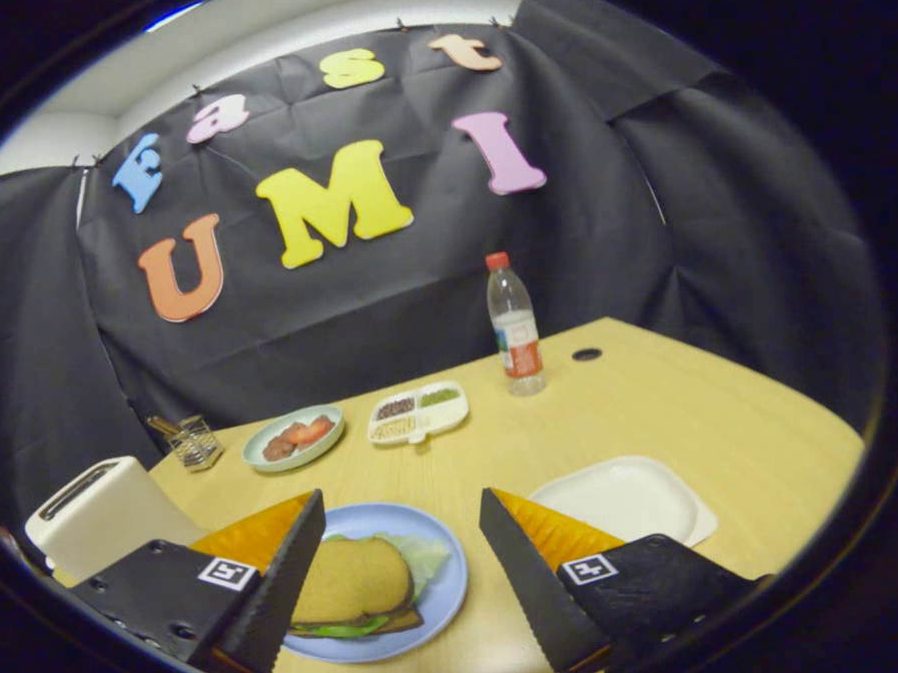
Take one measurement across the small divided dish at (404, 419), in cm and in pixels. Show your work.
Real size ≈ 16.4 cm
Edge pixels: (367, 429), (466, 400)
Size in pixels = √((466 - 367)² + (429 - 400)²) = 103 px
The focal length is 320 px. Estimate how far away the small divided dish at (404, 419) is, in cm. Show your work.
Distance = focal length · real size / size in pixels = 320 · 16.4 / 103 = 51.0 cm
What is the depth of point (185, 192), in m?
0.691
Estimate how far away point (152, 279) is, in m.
0.737
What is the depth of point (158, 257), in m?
0.729
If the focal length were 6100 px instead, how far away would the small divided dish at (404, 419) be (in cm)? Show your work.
Distance = focal length · real size / size in pixels = 6100 · 16.4 / 103 = 971.3 cm
